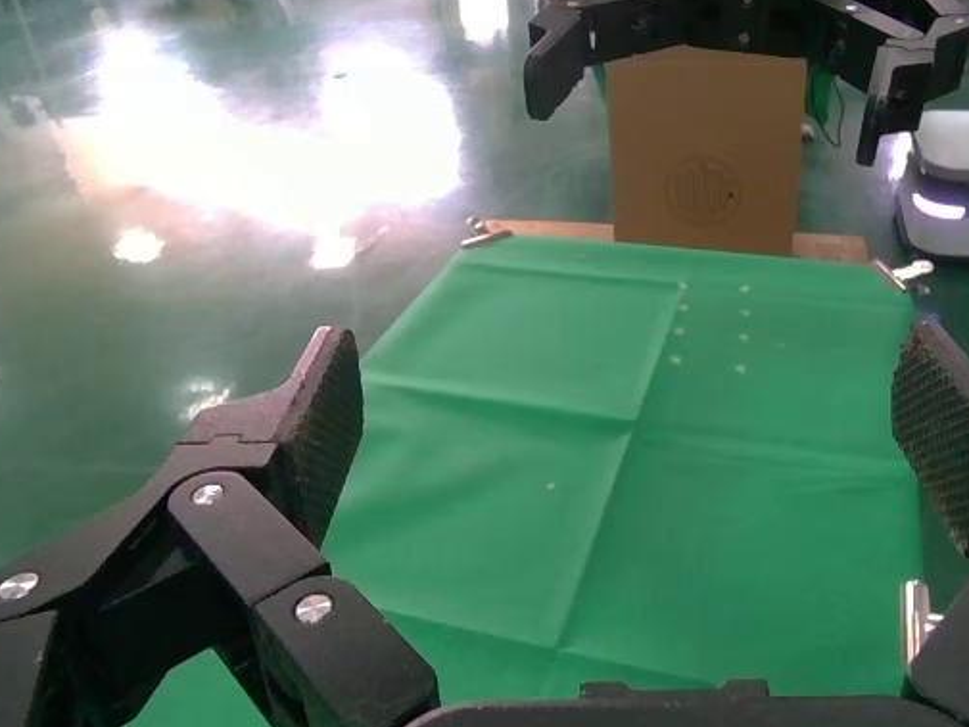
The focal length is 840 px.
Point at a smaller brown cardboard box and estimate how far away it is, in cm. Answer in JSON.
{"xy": [703, 104], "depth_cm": 168.2}
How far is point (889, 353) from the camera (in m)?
0.937
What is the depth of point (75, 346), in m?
2.155
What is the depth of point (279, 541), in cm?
9.8
